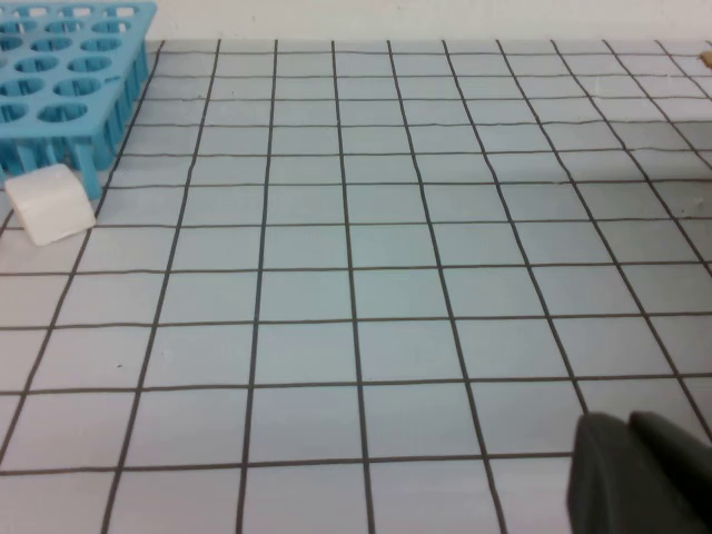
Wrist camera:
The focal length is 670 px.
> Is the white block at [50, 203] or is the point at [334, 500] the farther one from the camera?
the white block at [50, 203]
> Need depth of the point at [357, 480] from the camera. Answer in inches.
roughly 10.7 inches
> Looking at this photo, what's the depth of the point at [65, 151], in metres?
roughly 0.391 metres
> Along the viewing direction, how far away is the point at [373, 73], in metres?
roughly 0.550 metres
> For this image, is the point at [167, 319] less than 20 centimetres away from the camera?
no
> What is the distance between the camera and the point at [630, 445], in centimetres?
roughly 9.8 centimetres
